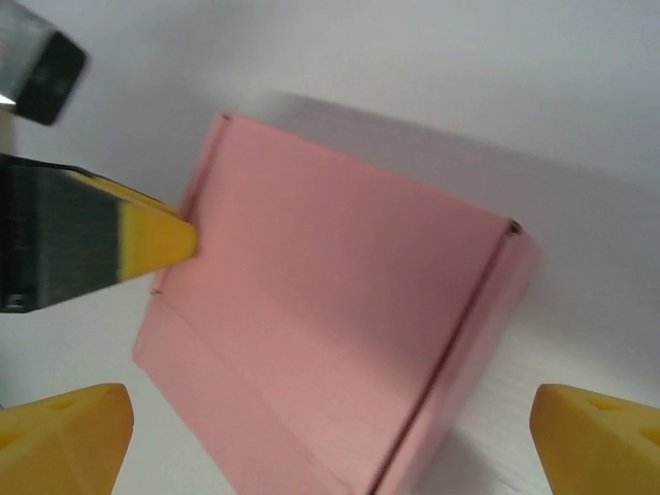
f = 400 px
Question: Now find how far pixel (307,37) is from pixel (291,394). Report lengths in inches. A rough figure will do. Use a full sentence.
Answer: Pixel (291,394) and pixel (307,37) are 8 inches apart.

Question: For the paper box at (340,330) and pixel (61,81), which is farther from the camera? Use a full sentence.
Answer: Between pixel (61,81) and the paper box at (340,330), the one that lies farther from the camera is pixel (61,81).

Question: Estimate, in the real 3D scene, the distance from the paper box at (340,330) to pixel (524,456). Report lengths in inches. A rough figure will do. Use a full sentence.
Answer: Taking depth into account, the paper box at (340,330) and pixel (524,456) are 3 inches apart.

